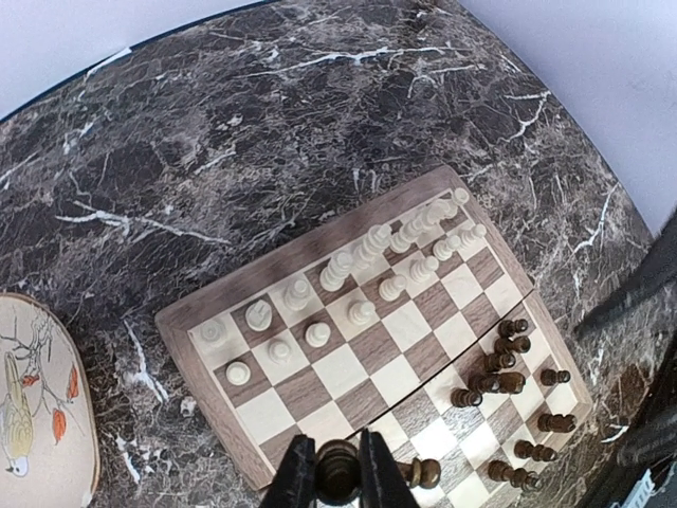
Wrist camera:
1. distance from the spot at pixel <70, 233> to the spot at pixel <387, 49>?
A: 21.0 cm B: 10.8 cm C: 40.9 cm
C
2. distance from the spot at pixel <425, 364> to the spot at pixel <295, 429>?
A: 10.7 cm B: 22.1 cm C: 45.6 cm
A
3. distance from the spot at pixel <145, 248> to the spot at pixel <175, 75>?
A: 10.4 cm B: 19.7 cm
B
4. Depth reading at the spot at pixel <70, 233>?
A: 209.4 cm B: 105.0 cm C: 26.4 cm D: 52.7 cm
C
